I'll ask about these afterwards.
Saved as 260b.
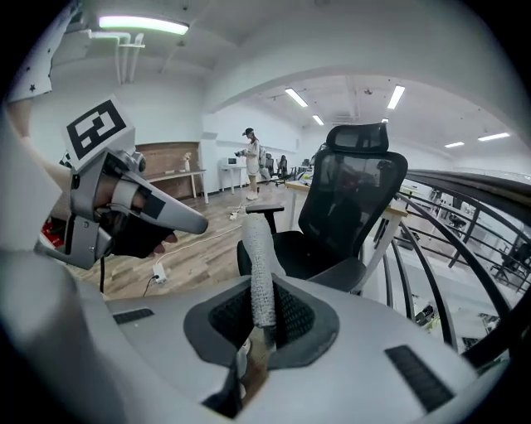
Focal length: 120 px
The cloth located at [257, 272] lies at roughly 8.5 cm from the camera.
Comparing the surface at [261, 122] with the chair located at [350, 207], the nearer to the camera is the chair located at [350, 207].
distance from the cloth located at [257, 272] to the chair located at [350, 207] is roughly 59.5 cm
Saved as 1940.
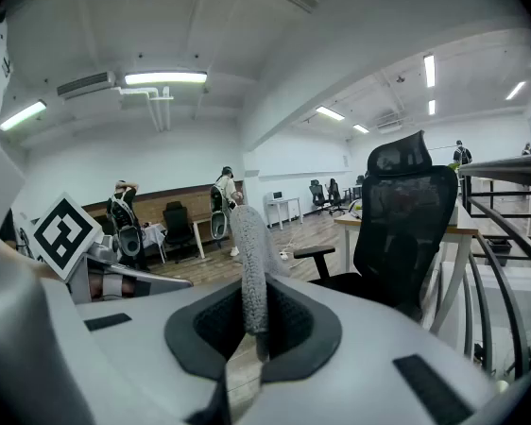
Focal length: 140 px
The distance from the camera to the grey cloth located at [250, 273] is 8.8 cm.
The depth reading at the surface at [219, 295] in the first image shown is 6.5 cm.
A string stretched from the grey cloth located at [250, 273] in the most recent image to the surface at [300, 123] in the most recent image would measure 496.4 cm.
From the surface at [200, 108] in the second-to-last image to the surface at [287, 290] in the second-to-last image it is 370.6 cm.
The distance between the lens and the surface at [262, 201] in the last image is 380.9 cm.
